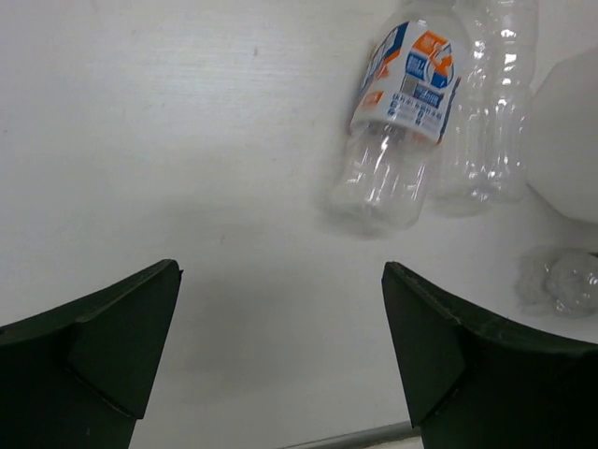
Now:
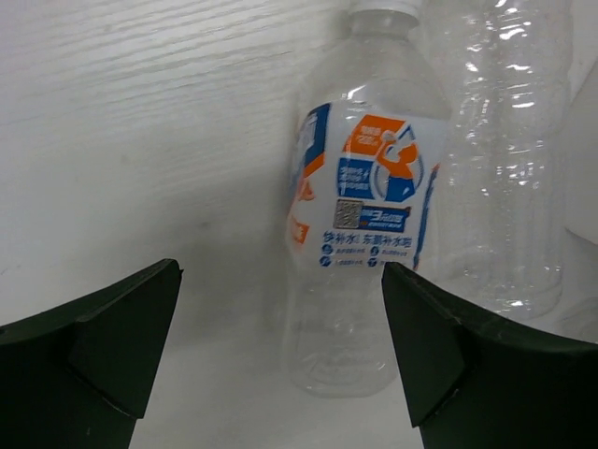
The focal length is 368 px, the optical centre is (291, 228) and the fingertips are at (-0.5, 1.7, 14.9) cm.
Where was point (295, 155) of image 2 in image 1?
[371, 66]
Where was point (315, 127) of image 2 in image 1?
[395, 35]
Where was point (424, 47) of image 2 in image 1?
[458, 15]
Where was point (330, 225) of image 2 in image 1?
[398, 89]
